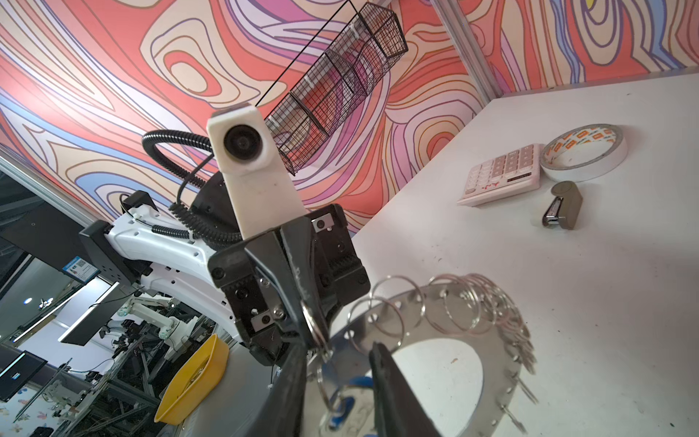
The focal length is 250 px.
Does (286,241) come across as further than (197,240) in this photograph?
No

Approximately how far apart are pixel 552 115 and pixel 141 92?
90.5 cm

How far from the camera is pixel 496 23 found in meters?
0.565

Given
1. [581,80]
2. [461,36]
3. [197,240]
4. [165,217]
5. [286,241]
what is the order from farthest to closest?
[461,36] → [581,80] → [165,217] → [197,240] → [286,241]

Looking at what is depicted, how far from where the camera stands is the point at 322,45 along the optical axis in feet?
2.005

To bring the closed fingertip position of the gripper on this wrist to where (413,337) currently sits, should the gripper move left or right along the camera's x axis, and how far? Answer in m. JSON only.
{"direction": "right", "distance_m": 0.035}

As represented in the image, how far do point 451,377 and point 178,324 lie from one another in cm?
132.1

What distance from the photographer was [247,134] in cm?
14.6

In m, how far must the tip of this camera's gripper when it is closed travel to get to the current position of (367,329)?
0.017

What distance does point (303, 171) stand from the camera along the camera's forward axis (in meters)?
0.711

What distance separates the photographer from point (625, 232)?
0.901 ft

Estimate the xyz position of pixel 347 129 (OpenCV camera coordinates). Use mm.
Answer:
(35, -233, 692)

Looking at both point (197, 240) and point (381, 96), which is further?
point (381, 96)

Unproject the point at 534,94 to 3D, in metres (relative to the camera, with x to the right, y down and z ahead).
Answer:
(0.456, -0.263, 0.559)

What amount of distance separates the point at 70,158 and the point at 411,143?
90.1cm

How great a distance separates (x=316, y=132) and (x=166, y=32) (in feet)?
1.304

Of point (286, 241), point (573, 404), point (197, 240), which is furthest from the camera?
point (197, 240)

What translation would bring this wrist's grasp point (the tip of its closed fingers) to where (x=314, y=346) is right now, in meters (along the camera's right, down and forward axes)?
(-0.007, -0.003, 0.001)

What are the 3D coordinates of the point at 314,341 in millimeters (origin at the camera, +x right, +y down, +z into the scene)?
(-8, 45, 95)

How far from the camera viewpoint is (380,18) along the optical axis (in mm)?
558

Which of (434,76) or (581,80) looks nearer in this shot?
(581,80)

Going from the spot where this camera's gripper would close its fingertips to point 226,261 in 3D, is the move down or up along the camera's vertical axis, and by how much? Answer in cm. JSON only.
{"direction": "up", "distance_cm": 2.4}

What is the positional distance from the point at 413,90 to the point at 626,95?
41.2 cm

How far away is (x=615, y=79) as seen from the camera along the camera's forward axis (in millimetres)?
433

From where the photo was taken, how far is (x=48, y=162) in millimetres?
609

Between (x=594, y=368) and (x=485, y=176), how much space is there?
1.029 ft

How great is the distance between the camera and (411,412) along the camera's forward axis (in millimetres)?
61
